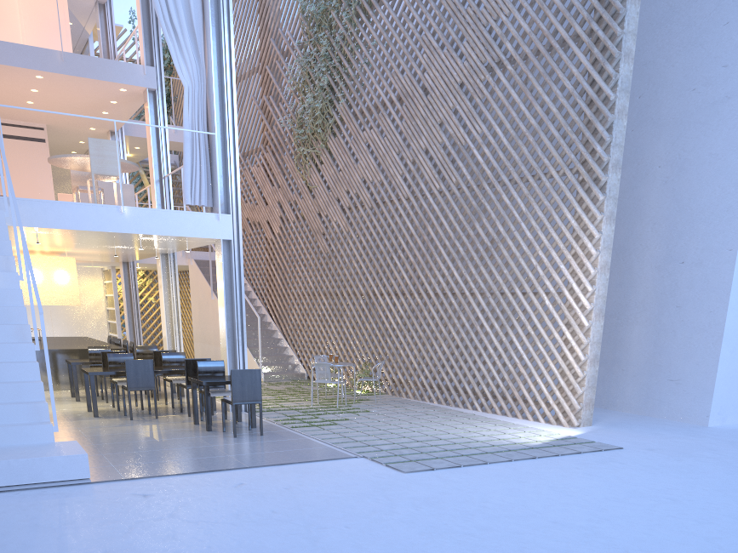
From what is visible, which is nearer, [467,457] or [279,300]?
[467,457]

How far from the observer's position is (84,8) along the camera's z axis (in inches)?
356

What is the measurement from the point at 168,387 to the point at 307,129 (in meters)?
2.92

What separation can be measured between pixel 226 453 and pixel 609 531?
2.18 meters

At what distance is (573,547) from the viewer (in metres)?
2.31

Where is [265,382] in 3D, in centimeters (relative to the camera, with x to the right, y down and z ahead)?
(-111, 108, 762)

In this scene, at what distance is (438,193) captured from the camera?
6300mm

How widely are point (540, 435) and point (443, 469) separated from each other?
1.28 metres

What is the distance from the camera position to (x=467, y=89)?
6.17 metres

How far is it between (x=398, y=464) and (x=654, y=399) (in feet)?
9.40

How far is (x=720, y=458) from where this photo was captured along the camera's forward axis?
392cm

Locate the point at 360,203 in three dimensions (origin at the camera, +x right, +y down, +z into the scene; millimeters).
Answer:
(-78, -622, 7313)

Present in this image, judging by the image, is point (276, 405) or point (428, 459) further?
point (276, 405)

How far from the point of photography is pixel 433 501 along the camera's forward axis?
2.91m

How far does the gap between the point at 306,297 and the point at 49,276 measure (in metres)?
2.52

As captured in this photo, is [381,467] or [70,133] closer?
[381,467]

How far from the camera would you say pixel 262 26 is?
896 centimetres

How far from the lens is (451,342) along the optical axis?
605 cm

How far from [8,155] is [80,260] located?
45.8 inches

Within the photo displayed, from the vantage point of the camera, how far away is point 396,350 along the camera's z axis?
6.70 metres

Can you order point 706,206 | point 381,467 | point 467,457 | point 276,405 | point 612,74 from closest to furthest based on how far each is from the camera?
point 381,467
point 467,457
point 612,74
point 706,206
point 276,405

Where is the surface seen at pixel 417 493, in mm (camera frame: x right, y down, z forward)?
(218, 927, 3040)

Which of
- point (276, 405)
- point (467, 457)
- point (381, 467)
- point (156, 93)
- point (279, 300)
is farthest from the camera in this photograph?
point (279, 300)
